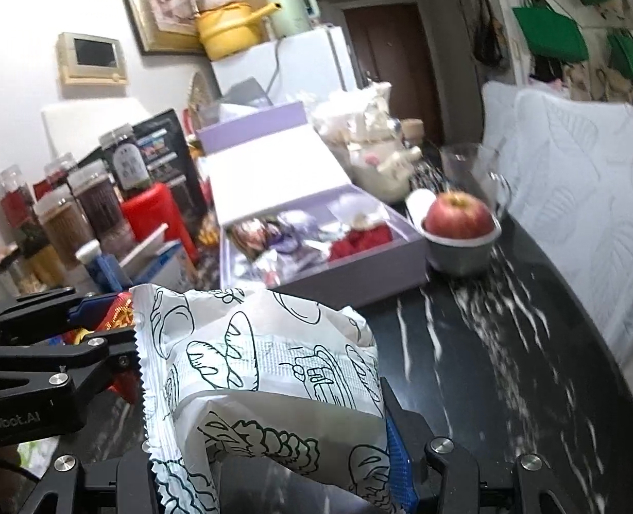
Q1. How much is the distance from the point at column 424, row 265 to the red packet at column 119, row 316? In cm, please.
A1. 30.1

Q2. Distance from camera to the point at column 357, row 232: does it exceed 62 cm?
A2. No

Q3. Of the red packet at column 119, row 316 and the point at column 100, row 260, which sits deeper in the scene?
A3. point at column 100, row 260

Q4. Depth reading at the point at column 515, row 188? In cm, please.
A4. 53.8

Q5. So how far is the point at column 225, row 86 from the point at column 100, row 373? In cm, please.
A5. 124.6

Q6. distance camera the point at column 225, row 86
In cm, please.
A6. 107.5

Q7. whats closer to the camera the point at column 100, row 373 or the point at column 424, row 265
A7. point at column 100, row 373

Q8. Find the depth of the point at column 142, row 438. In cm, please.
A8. 23.1

